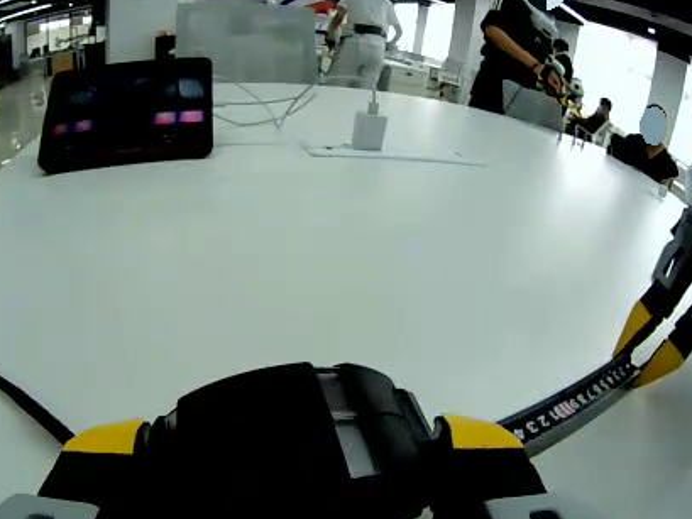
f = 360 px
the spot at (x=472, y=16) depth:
4.514 meters.
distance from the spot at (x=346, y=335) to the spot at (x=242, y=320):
0.062 meters.
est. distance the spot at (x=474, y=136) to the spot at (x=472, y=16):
5.500 meters.
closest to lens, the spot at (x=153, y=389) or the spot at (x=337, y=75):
The spot at (x=153, y=389).
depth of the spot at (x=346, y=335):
0.209 meters.
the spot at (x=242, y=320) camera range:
0.204 meters.
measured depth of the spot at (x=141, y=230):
0.259 meters.
